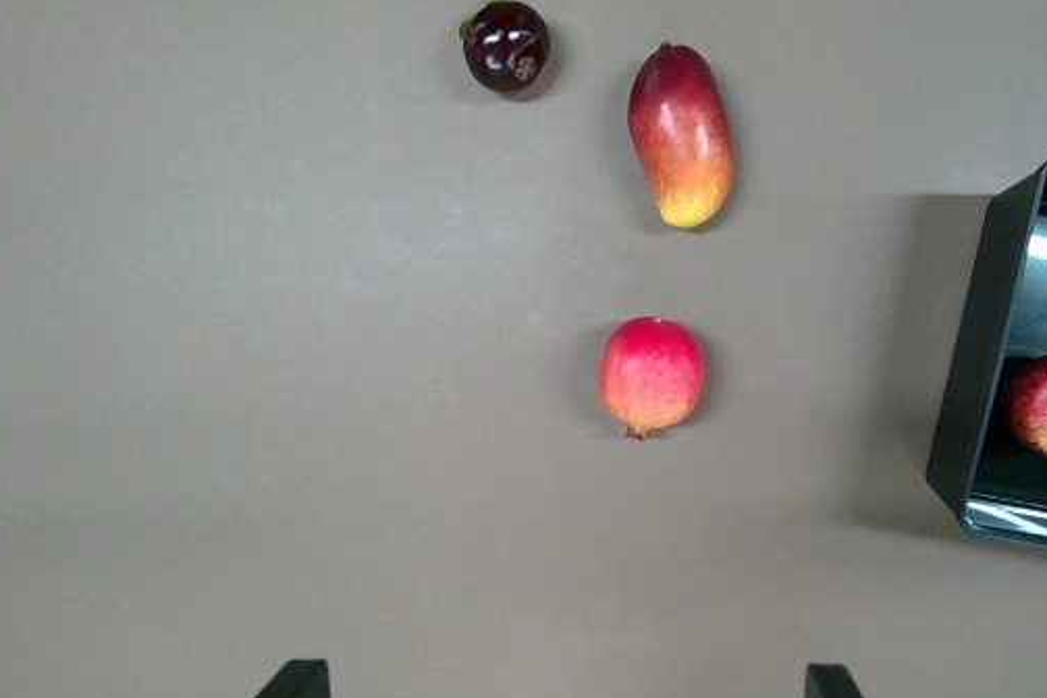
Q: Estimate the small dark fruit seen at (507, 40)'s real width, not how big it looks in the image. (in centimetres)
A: 6.1
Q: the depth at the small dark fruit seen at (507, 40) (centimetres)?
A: 54.5
